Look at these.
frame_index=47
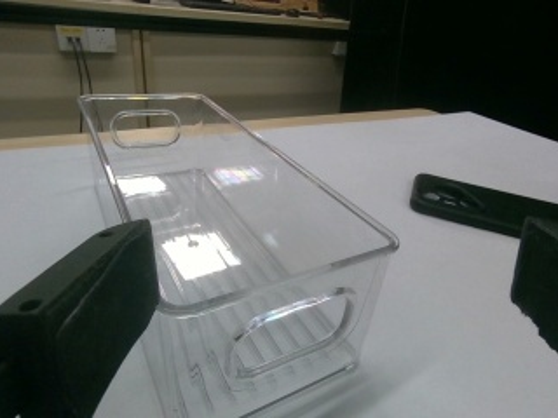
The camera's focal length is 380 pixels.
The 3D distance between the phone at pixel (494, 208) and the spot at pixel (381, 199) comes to 4in.
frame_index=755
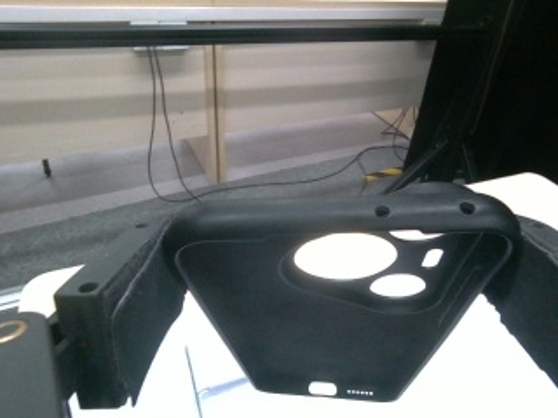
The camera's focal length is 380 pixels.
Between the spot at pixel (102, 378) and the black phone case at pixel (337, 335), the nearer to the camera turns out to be the spot at pixel (102, 378).
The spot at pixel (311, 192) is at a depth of 69in.
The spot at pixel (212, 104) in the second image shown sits 58in from the camera.
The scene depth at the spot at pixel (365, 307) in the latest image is 4in.
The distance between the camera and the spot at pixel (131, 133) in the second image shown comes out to 55in.
